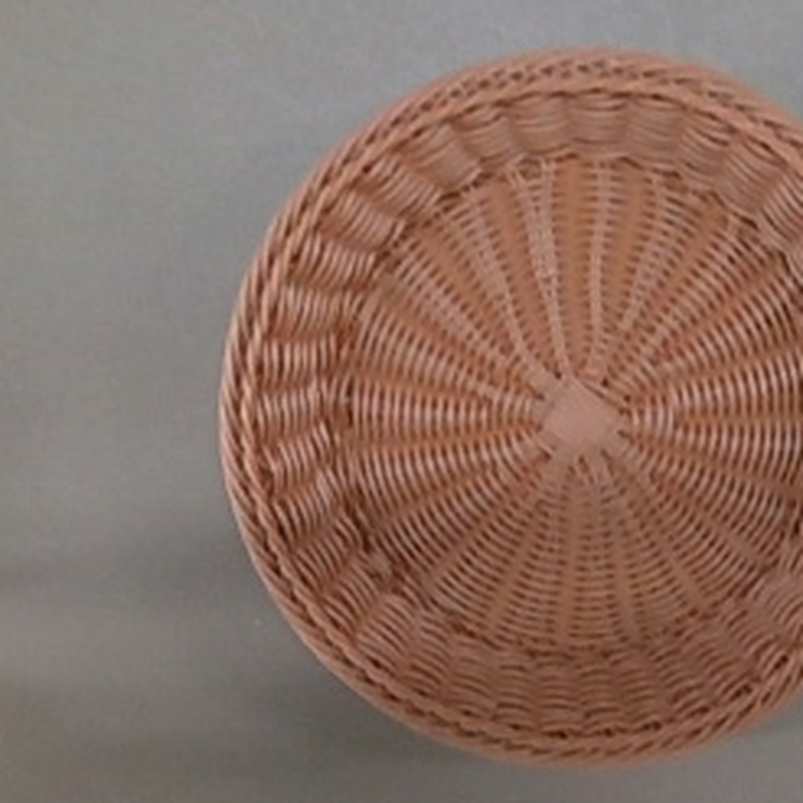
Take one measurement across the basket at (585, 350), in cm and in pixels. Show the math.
Physical span ≈ 29.0 cm
Edges: (536, 760), (624, 54)
Apparent span = √((624 - 536)² + (760 - 54)²) = 711 px
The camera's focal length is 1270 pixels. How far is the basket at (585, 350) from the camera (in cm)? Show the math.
Distance = focal length × physical span / apparent span = 1270 × 29.0 / 711 = 51.8 cm
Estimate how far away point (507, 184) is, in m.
0.538
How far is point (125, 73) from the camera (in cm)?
54.4
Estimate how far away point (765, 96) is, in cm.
49.0
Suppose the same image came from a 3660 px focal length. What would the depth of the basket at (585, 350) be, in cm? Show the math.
Distance = focal length × physical span / apparent span = 3660 × 29.0 / 711 = 149.3 cm
